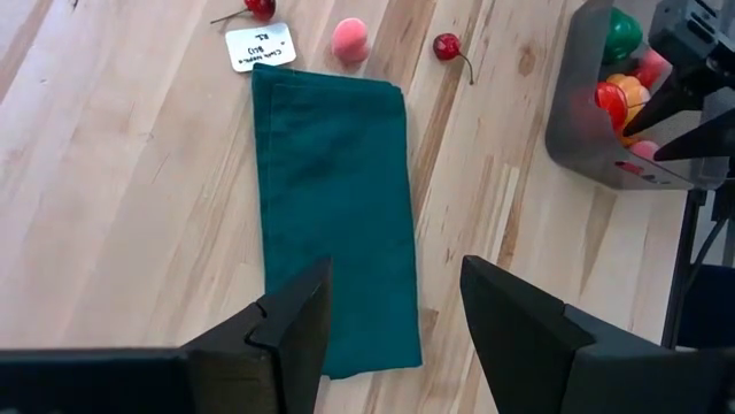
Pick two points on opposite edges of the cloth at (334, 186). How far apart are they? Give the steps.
True size ≈ 24.2 cm
Opposite edges: (326, 74), (348, 376)
Size in pixels = √((348 − 326)² + (376 − 74)²) = 303 px
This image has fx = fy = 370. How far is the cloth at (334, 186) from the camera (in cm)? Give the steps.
Depth = focal length × true size ÷ size in pixels = 370 × 24.2 ÷ 303 = 29.6 cm
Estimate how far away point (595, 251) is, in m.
0.388
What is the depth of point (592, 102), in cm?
32.4
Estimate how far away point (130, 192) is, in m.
0.266
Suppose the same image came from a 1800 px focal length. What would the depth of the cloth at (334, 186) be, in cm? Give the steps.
Depth = focal length × true size ÷ size in pixels = 1800 × 24.2 ÷ 303 = 143.8 cm
